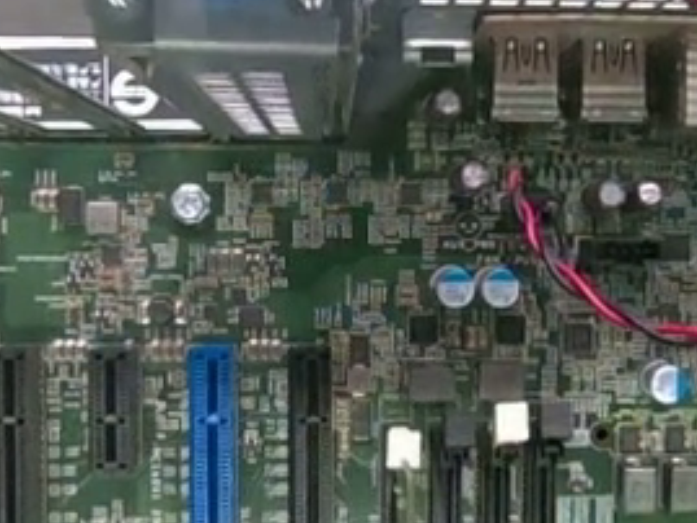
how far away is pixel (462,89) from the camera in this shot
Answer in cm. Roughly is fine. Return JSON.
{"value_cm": 21}
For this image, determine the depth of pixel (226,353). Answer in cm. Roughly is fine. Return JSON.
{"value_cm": 21}
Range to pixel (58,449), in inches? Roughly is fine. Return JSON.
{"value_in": 9}
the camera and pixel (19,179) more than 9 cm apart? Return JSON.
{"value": true}
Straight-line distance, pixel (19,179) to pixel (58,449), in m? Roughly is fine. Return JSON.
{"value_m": 0.06}
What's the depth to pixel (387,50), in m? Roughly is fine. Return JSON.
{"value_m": 0.20}
